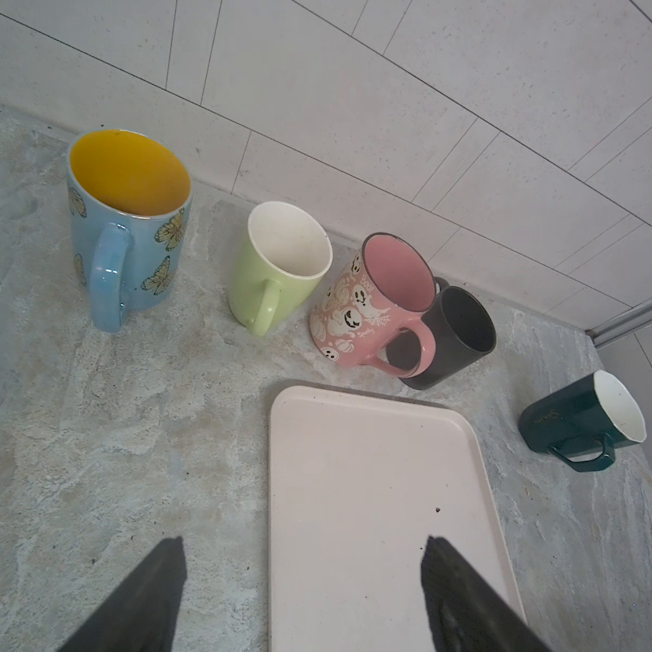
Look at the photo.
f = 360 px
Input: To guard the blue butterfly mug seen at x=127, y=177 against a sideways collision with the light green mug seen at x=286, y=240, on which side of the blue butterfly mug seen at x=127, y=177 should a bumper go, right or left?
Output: right
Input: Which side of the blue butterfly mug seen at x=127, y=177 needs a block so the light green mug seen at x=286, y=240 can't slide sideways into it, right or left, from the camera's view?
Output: right
